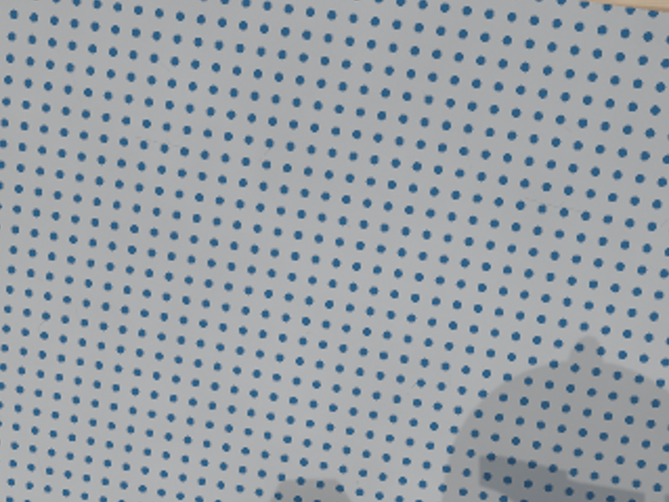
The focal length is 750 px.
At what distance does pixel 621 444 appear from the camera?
29.0cm

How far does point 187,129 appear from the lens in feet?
1.001

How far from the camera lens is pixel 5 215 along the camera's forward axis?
313 millimetres

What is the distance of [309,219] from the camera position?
11.85 inches
